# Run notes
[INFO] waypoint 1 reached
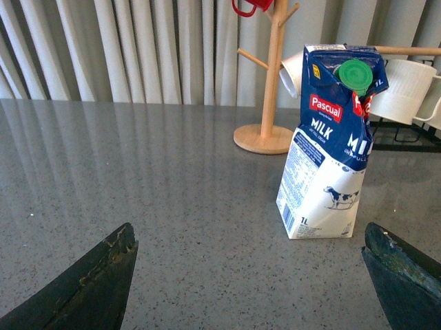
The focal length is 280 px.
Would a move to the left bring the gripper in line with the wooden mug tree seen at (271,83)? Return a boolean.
False

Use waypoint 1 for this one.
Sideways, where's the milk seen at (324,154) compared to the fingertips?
The horizontal offset in the image from the tool tip to the milk seen at (324,154) is 91 mm right.

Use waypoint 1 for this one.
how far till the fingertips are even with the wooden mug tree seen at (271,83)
Depth-wise, along the approach, the wooden mug tree seen at (271,83) lies in front of the fingers by 411 mm.

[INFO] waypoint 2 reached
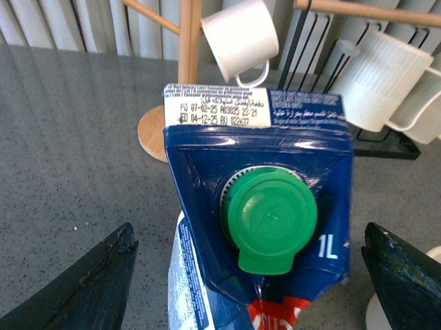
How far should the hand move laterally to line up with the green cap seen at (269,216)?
Taken left-right from the claw, the green cap seen at (269,216) is located 6 mm right.

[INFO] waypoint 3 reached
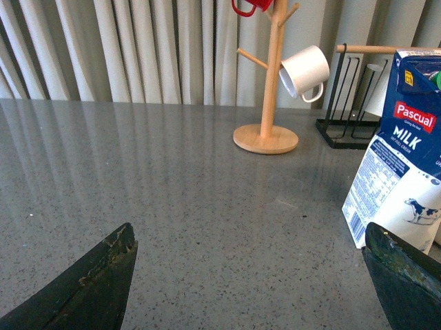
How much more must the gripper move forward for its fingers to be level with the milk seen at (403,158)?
The approach depth from the fingertips to the milk seen at (403,158) is about 147 mm.

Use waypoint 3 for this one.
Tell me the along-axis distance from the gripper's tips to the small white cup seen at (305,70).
The fingertips would draw even with the small white cup seen at (305,70) after a forward move of 399 mm.

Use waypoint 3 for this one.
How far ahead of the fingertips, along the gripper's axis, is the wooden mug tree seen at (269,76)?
The approach depth from the fingertips to the wooden mug tree seen at (269,76) is about 413 mm.

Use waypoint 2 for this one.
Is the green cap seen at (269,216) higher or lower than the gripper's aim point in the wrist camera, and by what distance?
In tool coordinates, the vertical delta from the gripper's pointing axis to the green cap seen at (269,216) is 16 mm up.

